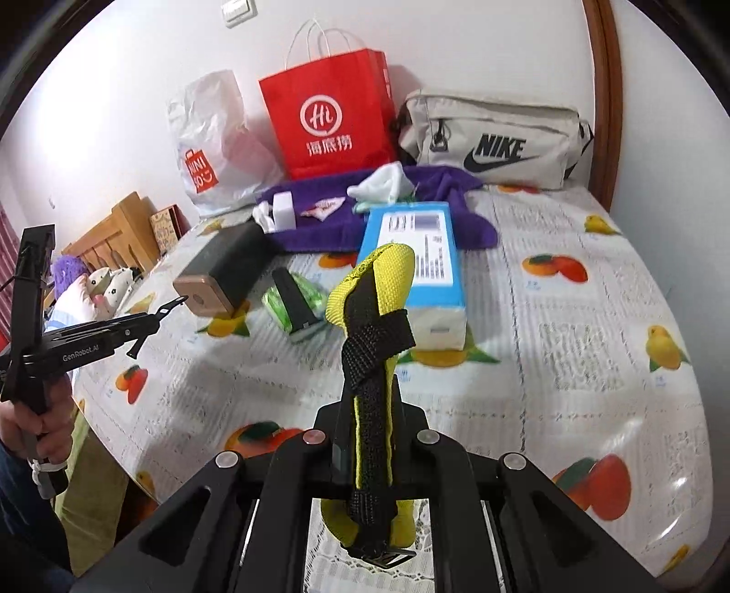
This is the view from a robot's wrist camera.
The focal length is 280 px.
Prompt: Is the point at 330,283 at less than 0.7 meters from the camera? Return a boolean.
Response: True

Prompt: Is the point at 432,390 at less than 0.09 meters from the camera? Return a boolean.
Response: False

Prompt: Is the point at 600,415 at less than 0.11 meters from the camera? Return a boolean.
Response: False

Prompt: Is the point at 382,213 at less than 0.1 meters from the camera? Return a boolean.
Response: False

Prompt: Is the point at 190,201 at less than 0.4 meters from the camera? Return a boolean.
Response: False

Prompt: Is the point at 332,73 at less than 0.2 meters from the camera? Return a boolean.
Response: False

